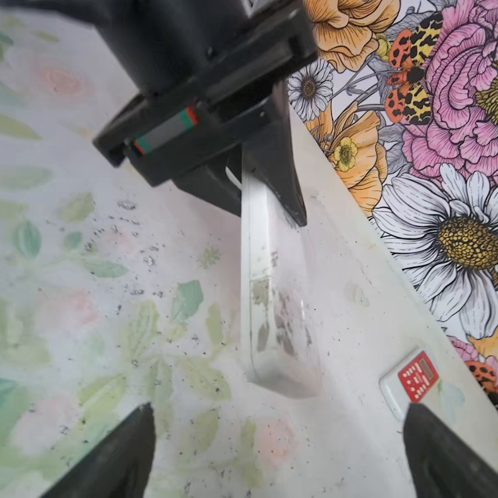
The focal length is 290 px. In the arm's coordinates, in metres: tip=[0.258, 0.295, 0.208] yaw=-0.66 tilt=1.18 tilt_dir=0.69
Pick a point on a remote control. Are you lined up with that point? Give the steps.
Remote control: pixel (268, 297)
Spot straight below the gripper: (161, 466)
Error right in the picture: about -0.006 m (measured in the arm's xy plane; from this camera angle, the point appears right of the landing spot)
Error up in the picture: about 0.041 m
Picture right, in the arm's axes = (cos(yaw), sin(yaw)) = (cos(-0.66), sin(-0.66)) = (0.790, -0.613)
Picture up, in the arm's axes = (-sin(yaw), cos(yaw)) = (0.613, 0.790)
Move = error right * picture right + error up * picture up = -0.006 * (0.790, -0.613) + 0.041 * (0.613, 0.790) = (0.020, 0.036) m
Goal = tip + move = (0.258, 0.295) + (0.020, 0.036) = (0.278, 0.331) m
Length of the move = sqrt(0.020^2 + 0.036^2) = 0.041 m
Lined up (within 0.02 m)? 0.041 >= 0.02, so no
